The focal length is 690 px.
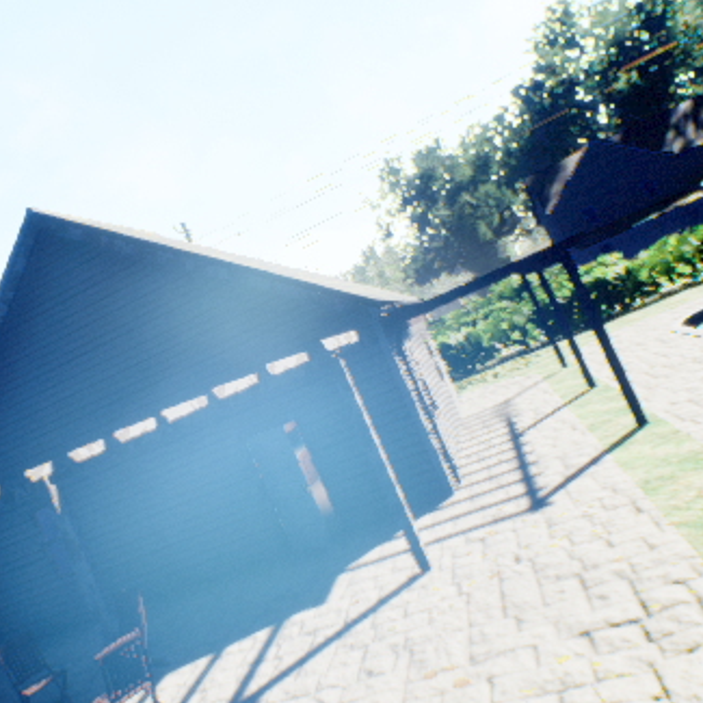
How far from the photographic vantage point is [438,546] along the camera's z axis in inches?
385

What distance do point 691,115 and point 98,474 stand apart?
66112 millimetres

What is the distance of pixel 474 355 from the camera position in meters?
30.1

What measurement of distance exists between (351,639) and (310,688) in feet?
3.09

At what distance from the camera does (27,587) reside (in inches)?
535

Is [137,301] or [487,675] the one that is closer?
[487,675]

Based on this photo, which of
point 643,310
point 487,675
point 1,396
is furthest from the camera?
point 643,310

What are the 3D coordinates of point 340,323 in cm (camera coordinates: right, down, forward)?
(-27, -48, 1218)

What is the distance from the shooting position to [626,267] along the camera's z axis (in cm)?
2946

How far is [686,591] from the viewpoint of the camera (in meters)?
6.21

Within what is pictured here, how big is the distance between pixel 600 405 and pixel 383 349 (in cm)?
497

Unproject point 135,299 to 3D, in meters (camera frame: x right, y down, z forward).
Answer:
(-4.18, -0.98, 12.74)

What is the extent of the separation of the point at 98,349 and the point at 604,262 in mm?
38815

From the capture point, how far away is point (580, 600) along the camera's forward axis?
6728 mm

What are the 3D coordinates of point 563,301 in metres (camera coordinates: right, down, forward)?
(8.28, -1.98, 29.57)

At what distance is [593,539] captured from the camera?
8.00m

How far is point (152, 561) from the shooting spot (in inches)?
515

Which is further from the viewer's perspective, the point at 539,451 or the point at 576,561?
the point at 539,451

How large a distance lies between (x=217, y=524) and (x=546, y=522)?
6.29 metres

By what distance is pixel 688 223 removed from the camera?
206ft

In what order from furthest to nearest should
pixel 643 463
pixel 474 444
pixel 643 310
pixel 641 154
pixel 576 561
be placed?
1. pixel 641 154
2. pixel 643 310
3. pixel 474 444
4. pixel 643 463
5. pixel 576 561

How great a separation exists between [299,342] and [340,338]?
2.50 m

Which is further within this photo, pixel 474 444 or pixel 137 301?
pixel 474 444
